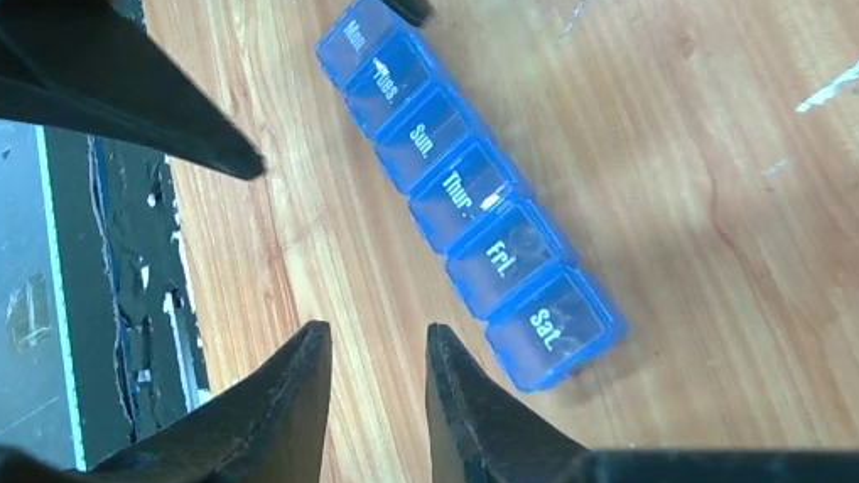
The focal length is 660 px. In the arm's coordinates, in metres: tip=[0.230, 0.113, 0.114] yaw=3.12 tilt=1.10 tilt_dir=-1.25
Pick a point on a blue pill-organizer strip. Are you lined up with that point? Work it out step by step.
Blue pill-organizer strip: at (551, 318)
Spot straight below the gripper: (519, 342)
Error right in the image: about 0.011 m
Error up in the image: about 0.008 m
Image right, in the arm's axes = (cos(yaw), sin(yaw)) = (cos(3.12), sin(3.12)) = (-1.000, 0.022)
Image up, in the arm's axes = (-sin(yaw), cos(yaw)) = (-0.022, -1.000)
Move = error right * image right + error up * image up = 0.011 * (-1.000, 0.022) + 0.008 * (-0.022, -1.000) = (-0.011, -0.008) m
New position = tip + move = (0.230, 0.113) + (-0.011, -0.008) = (0.219, 0.105) m
Distance to move = sqrt((-0.011)^2 + (-0.008)^2) = 0.014 m
Lined up (within 0.02 m)? 0.014 < 0.02, so yes
